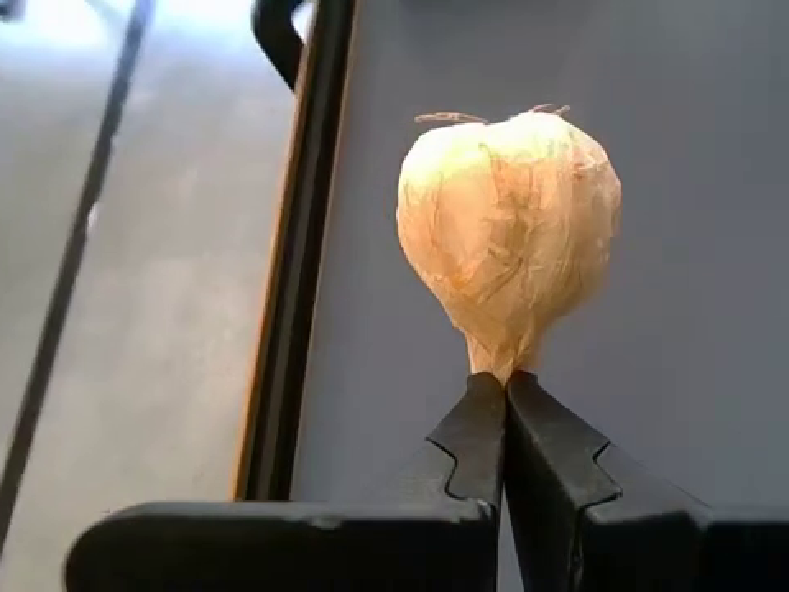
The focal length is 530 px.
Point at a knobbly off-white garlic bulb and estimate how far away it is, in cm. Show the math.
Location: (508, 191)
Endpoints: (420, 274), (611, 164)
Apparent size = √((611 − 420)² + (274 − 164)²) = 220 px
Real size ≈ 4.3 cm
Depth = focal length × real size / apparent size = 530 × 4.3 / 220 = 10.4 cm
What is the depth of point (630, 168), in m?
0.289
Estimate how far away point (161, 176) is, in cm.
156.4
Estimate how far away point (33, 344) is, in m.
1.470
